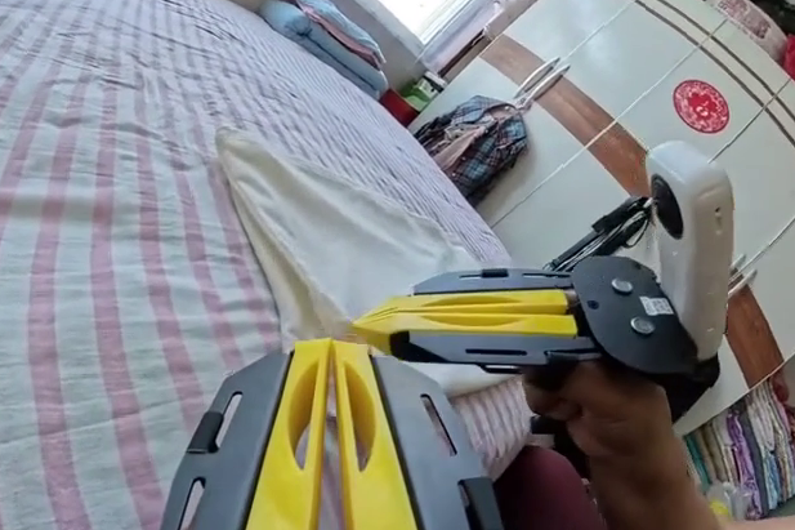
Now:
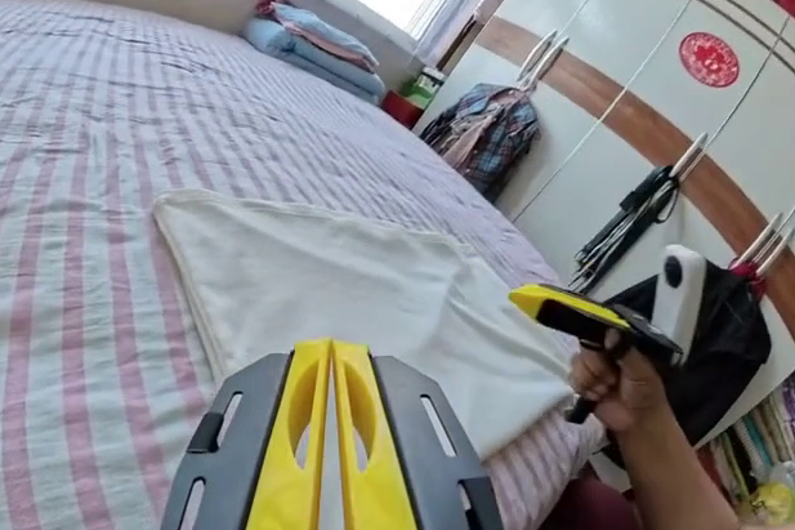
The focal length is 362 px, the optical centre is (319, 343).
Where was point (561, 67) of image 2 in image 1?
[557, 92]
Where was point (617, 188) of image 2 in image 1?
[591, 211]
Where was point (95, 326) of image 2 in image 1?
[169, 227]
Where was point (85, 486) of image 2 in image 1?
[171, 344]
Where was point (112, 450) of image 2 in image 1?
[192, 320]
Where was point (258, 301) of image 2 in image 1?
[299, 235]
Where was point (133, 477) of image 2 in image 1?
[211, 344]
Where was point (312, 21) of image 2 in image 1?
[331, 10]
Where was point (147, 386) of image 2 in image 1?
[215, 280]
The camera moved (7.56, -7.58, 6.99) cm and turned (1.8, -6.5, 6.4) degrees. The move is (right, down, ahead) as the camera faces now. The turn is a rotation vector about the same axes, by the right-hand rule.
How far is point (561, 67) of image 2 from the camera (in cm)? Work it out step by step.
In image 1: (557, 92)
Lens distortion: too large to triangulate
Depth ≈ 186.4 cm
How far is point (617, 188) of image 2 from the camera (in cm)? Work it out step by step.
In image 1: (591, 211)
Lens distortion: too large to triangulate
Depth ≈ 172.8 cm
